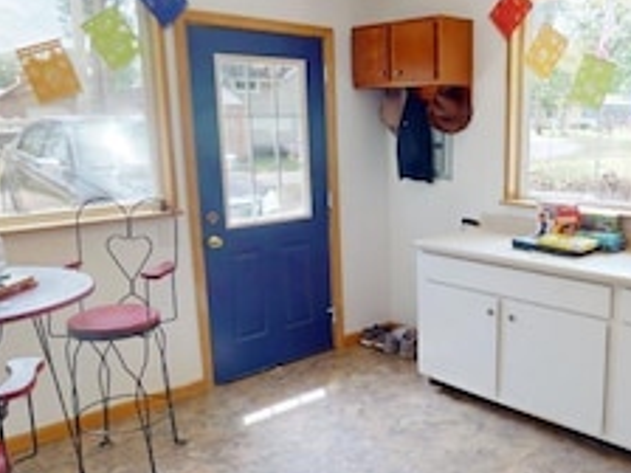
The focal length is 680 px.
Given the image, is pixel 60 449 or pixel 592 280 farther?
pixel 60 449

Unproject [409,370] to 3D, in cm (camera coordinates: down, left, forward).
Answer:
(79, -59, 394)

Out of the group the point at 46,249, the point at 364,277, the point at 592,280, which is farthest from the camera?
the point at 364,277

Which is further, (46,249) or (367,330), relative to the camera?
(367,330)

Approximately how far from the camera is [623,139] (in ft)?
10.6

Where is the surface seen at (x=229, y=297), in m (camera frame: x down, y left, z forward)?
(0.35, 0.43, 3.91)

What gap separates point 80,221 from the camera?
3.38 m

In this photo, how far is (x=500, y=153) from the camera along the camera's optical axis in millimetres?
3710

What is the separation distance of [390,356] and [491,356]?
3.37 feet

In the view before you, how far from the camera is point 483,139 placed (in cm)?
379

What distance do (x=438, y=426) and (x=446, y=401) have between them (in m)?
0.30

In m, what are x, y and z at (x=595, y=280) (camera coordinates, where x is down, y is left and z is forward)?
(0.19, -1.20, 2.72)

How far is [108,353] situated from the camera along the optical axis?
3.51 meters

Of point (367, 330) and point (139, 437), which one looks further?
point (367, 330)

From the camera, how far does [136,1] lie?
3461mm

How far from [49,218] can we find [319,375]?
5.36 ft

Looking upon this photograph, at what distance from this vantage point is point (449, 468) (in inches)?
111

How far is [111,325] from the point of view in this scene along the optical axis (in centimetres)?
297

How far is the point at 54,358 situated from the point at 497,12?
110 inches

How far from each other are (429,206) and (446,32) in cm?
107

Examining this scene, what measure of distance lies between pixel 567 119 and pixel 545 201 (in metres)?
0.45

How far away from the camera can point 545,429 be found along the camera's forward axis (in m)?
3.11

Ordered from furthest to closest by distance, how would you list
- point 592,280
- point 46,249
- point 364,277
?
point 364,277 > point 46,249 > point 592,280
